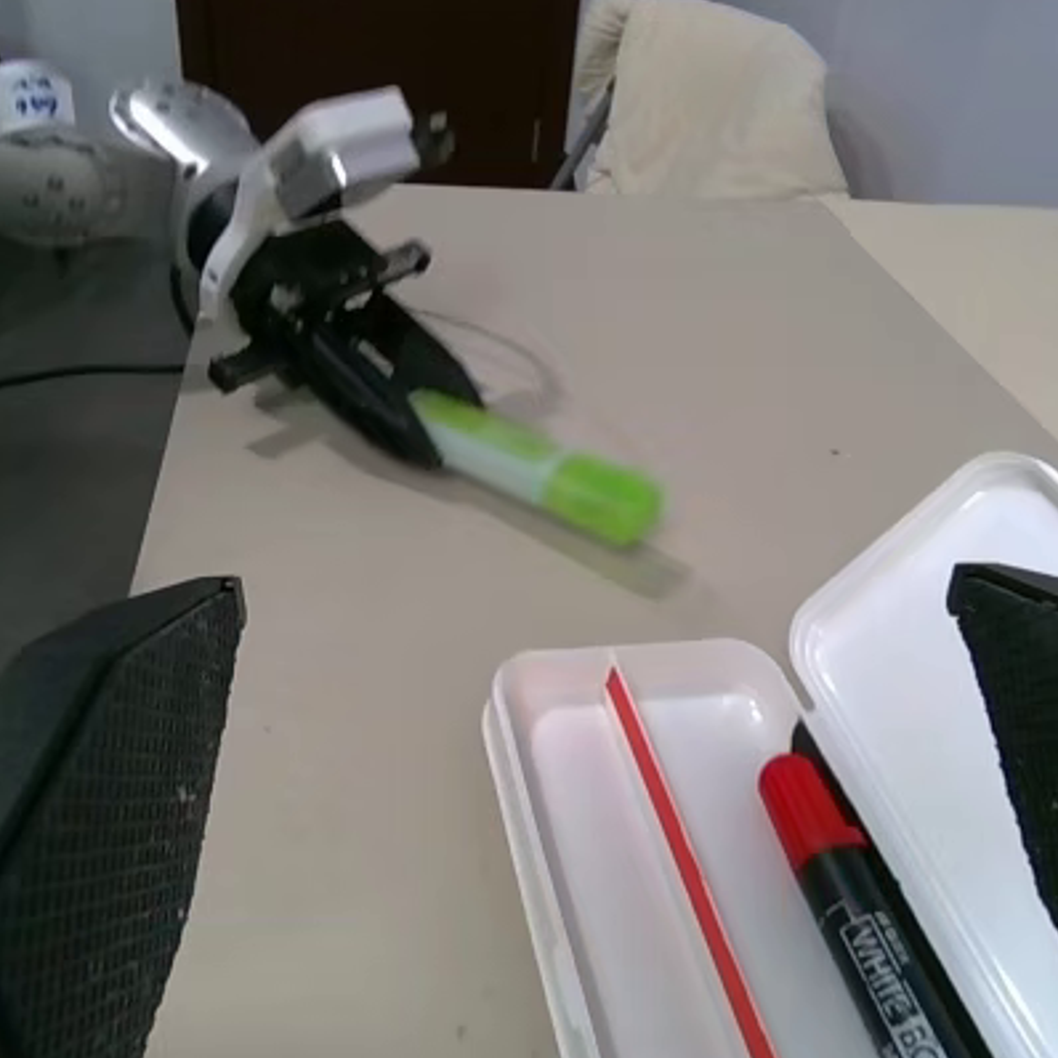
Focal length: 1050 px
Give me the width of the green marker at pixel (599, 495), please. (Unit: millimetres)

Approx. 25mm.

